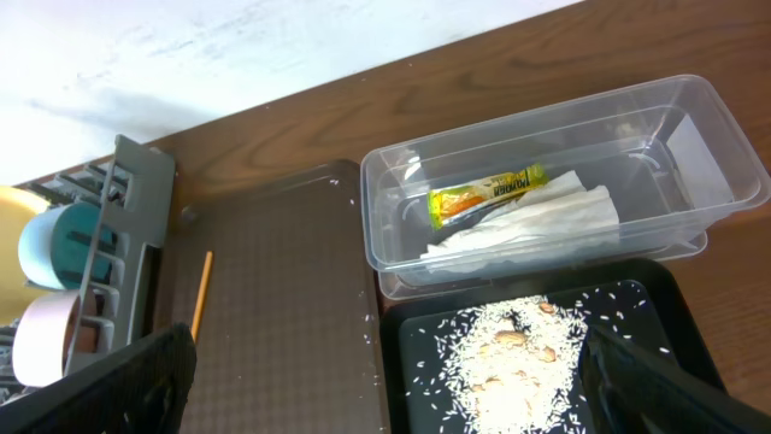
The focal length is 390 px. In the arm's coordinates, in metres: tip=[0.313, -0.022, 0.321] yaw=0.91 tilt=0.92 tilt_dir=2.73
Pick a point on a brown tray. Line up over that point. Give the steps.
Brown tray: pixel (290, 368)
Going straight down, the gripper lands at: (485, 395)
Gap right in the picture ≈ -0.211 m
Gap up in the picture ≈ 0.027 m
Picture right, in the arm's axes = (cos(yaw), sin(yaw)) = (cos(0.91), sin(0.91)) = (0.614, 0.790)
Picture up, in the arm's axes = (-sin(yaw), cos(yaw)) = (-0.790, 0.614)
Move = gap right · picture right + gap up · picture up = -0.211 · (0.614, 0.790) + 0.027 · (-0.790, 0.614) = (-0.151, -0.150) m
Goal = tip + move = (0.313, -0.022) + (-0.151, -0.150) = (0.162, -0.172) m
Length of the move = √((-0.151)² + (-0.150)²) = 0.213 m
Lined up before the move (within 0.02 m)? 0.213 ≥ 0.02, so no
